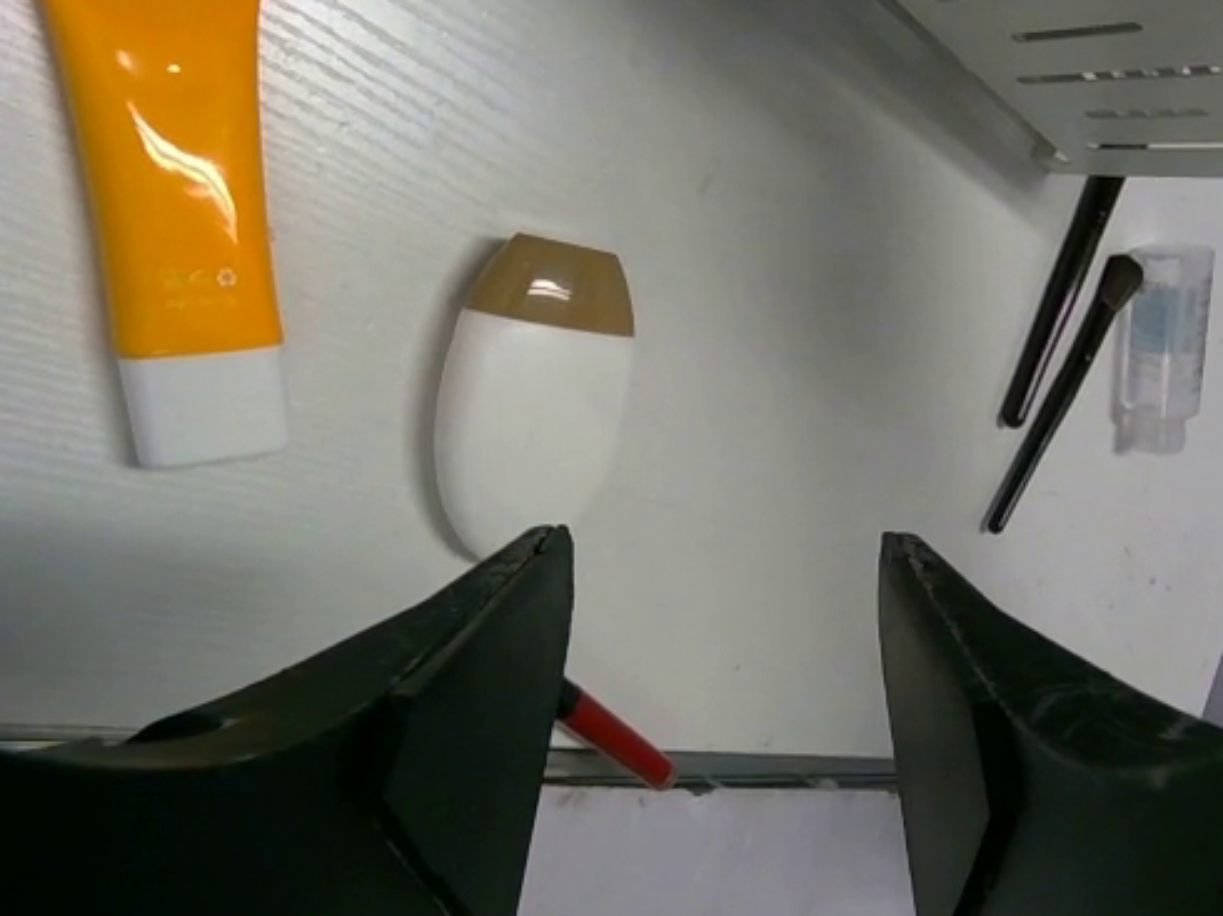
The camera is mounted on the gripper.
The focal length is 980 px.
In reality, the white bottle at (1161,345) is 4.4cm wide.
The overall length of the white bottle at (1161,345) works out to 12.1cm.
The 3D distance between the tube at (153,26) and the white bottle at (1161,345) comes to 48.8cm.
